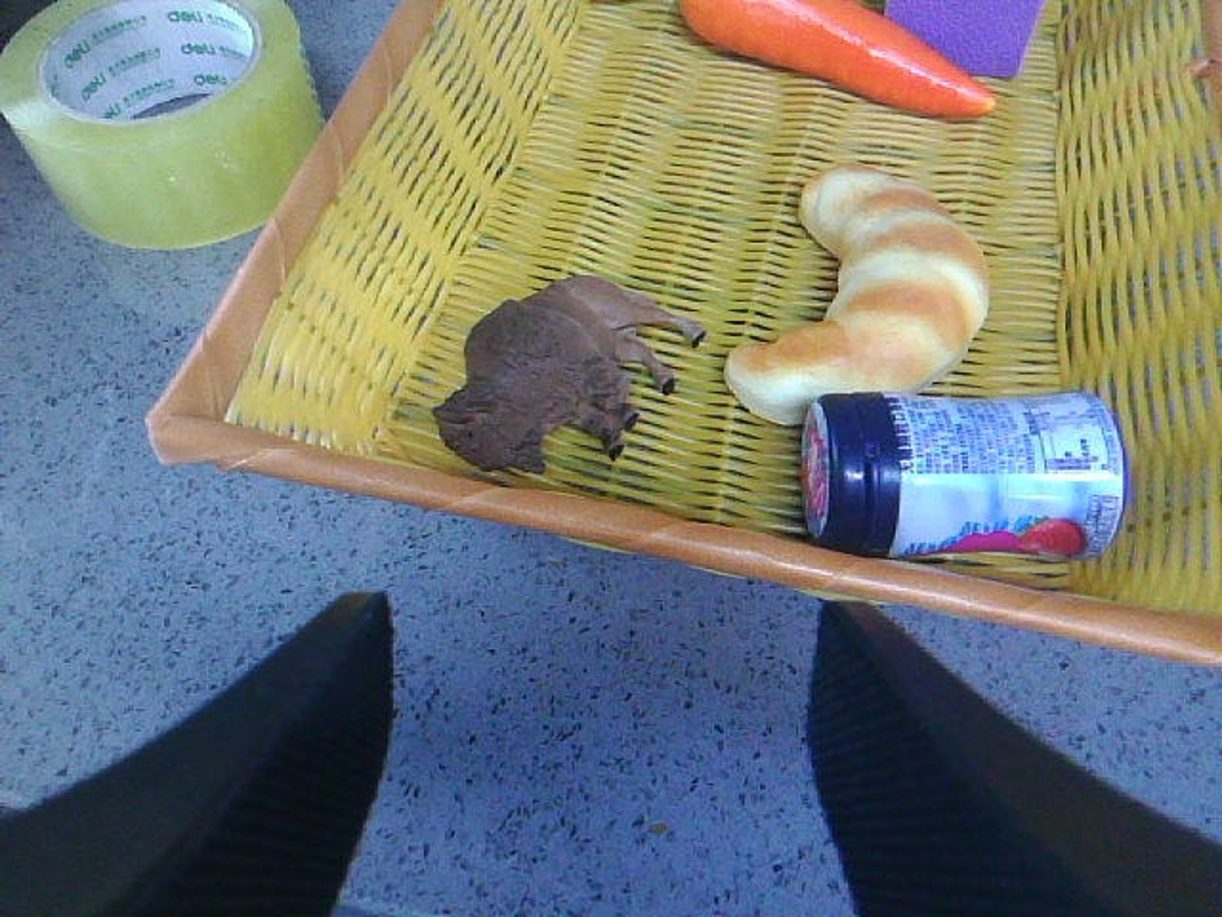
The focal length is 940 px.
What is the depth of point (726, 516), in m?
0.292
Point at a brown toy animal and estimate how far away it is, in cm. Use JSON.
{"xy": [545, 354], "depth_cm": 28.8}
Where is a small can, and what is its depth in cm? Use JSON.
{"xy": [909, 476], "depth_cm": 25.5}
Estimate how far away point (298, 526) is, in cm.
29.8
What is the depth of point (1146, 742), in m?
0.267
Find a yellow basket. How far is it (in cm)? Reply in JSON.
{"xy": [516, 144], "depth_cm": 37.3}
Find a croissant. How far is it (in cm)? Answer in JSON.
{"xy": [909, 306], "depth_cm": 29.6}
